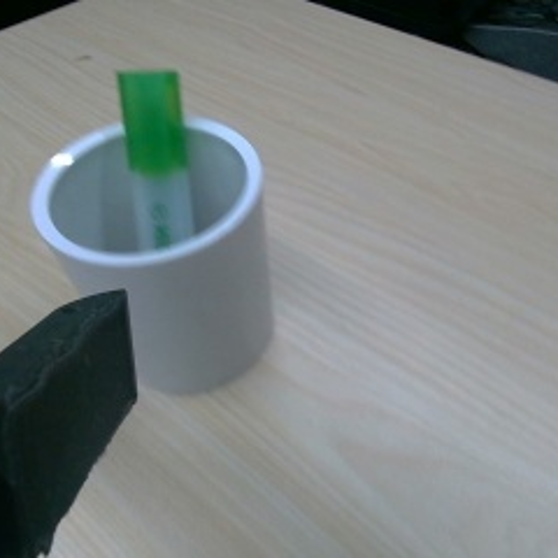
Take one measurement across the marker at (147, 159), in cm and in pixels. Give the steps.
True size: about 2.5 cm
Edge pixels: (126, 162), (186, 155)
Apparent size = sqrt((186 - 126)^2 + (162 - 155)^2) = 60 px
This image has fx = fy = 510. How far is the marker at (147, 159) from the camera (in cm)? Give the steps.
Depth = focal length * true size / apparent size = 510 * 2.5 / 60 = 21.2 cm
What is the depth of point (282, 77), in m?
0.427
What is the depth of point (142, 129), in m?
0.201
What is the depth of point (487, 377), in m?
0.244
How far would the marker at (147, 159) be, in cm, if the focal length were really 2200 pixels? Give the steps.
Depth = focal length * true size / apparent size = 2200 * 2.5 / 60 = 91.7 cm
